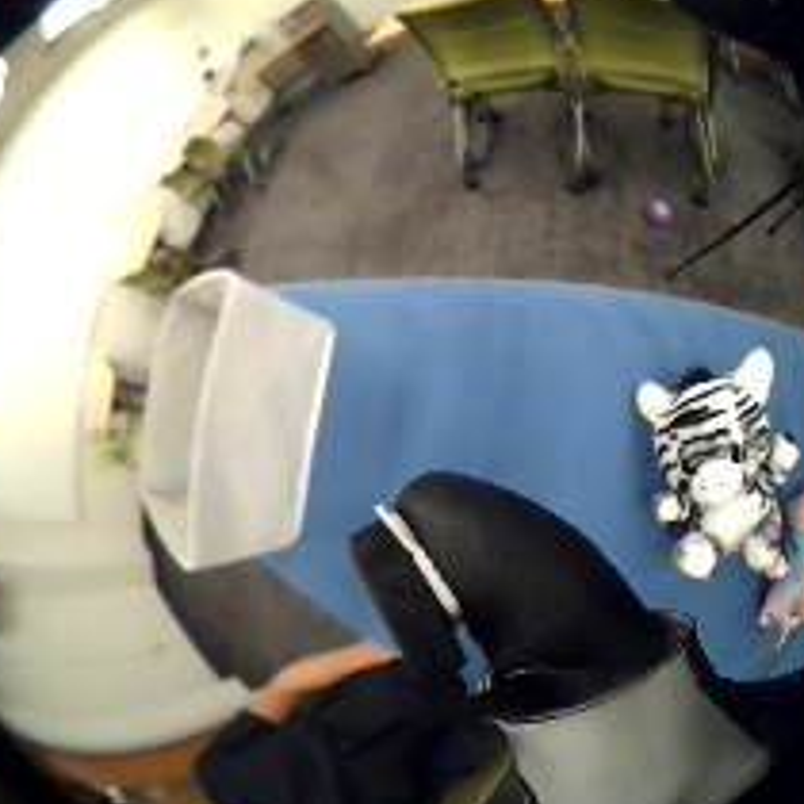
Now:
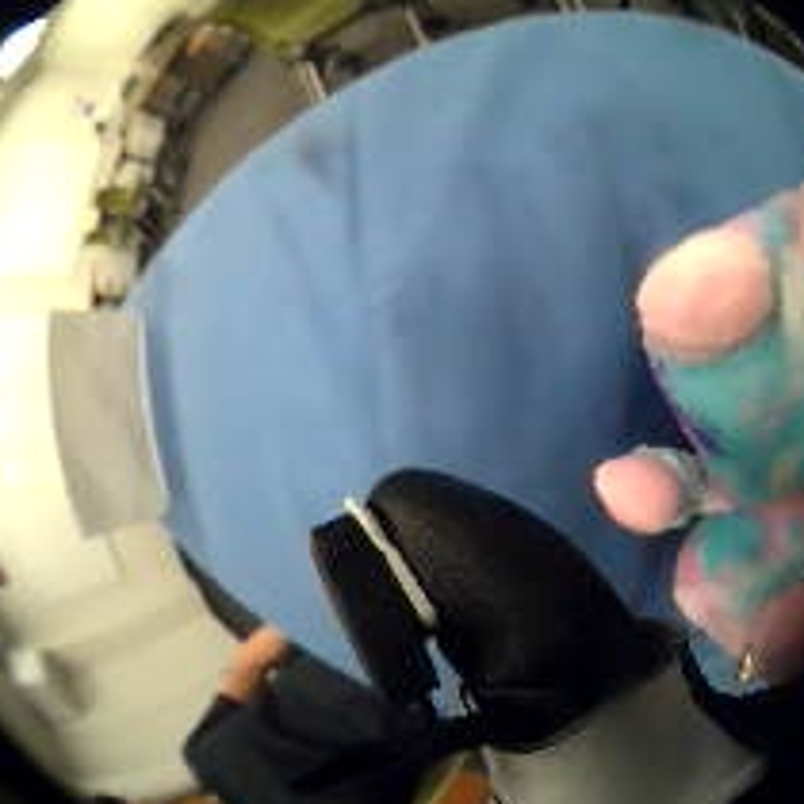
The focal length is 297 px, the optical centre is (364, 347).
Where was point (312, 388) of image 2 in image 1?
[612, 500]
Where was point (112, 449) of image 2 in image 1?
[265, 474]
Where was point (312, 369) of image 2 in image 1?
[617, 488]
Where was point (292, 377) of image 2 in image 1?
[597, 488]
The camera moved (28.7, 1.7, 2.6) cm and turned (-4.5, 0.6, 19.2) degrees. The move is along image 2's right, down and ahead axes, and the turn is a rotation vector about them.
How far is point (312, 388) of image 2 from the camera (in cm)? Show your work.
In image 1: (612, 500)
Lens distortion: too large to triangulate
Estimated depth ≈ 18.2 cm
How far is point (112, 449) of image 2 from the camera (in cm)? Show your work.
In image 1: (265, 474)
Lens distortion: too large to triangulate
Estimated depth ≈ 32.7 cm
